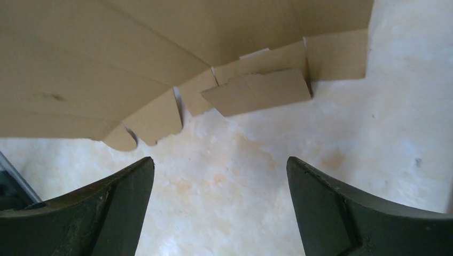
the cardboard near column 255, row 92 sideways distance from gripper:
Right: 2.9 cm
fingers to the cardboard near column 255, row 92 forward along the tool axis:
7.3 cm
